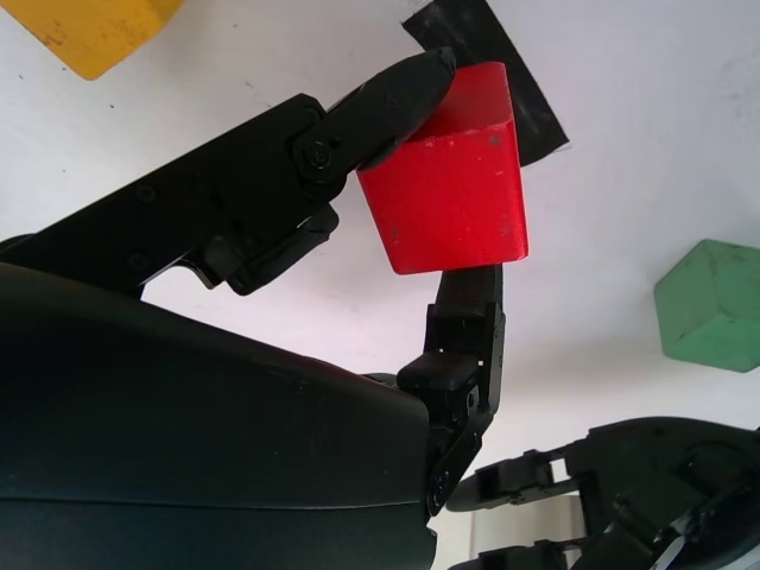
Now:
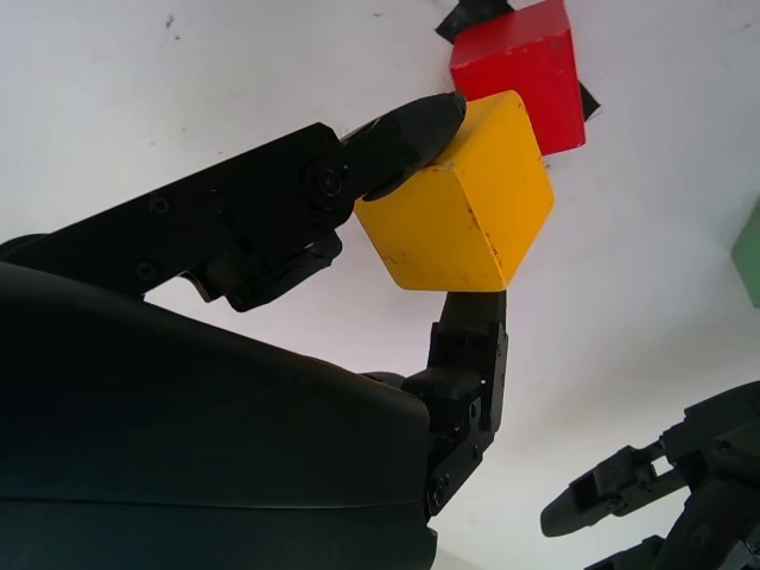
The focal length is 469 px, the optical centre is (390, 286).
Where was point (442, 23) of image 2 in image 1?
[411, 17]
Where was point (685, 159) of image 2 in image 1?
[639, 203]
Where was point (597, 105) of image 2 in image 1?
[566, 140]
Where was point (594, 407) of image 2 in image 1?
[501, 381]
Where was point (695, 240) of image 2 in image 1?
[627, 270]
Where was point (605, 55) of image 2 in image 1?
[587, 92]
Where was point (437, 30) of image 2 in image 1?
[404, 24]
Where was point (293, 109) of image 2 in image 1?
[214, 77]
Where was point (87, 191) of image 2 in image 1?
out of view
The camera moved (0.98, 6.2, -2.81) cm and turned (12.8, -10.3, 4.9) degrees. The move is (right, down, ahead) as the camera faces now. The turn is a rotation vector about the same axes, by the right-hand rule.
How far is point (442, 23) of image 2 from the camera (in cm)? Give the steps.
In image 1: (411, 17)
Lens distortion: small
Corrected for the turn = (411, 17) rotated by (-12.8, 10.3, -4.9) degrees = (474, 135)
Disparity in y = 135 - 23 = 112 px
Pixels from centre = 135 - 286 = -151 px
Depth = (focal length * move down - pixels from centre * move ahead) / disparity = (469 * 6.2 - (-151) * (-2.81)) / 112 = (2907.8 - 424.31) / 112 = 2483.49 / 112 = 22.2 cm
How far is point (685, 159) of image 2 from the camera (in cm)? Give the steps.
In image 1: (639, 203)
Lens distortion: small
Corrected for the turn = (639, 203) rotated by (-12.8, 10.3, -4.9) degrees = (748, 278)
Disparity in y = 278 - 159 = 119 px
Pixels from centre = 278 - 286 = -8 px
Depth = (focal length * move down - pixels from centre * move ahead) / disparity = (469 * 6.2 - (-8) * (-2.81)) / 119 = (2907.8 - 22.48) / 119 = 2885.32 / 119 = 24.2 cm
